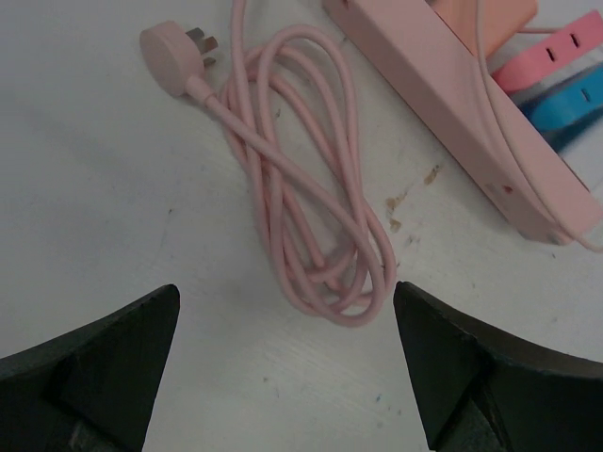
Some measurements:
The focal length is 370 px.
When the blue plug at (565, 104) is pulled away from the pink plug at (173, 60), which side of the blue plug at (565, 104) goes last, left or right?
Left.
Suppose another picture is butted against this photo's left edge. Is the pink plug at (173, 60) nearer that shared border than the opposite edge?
Yes.
